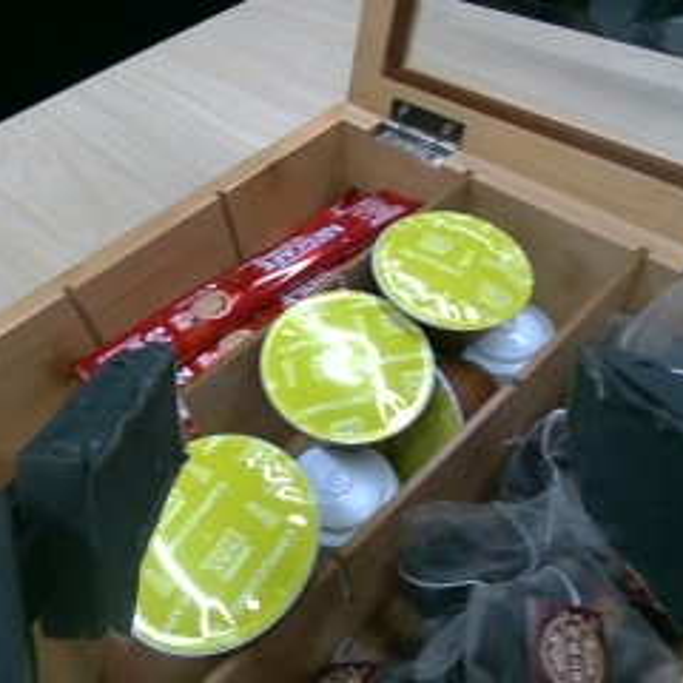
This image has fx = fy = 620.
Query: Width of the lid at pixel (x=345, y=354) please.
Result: 0.053 m
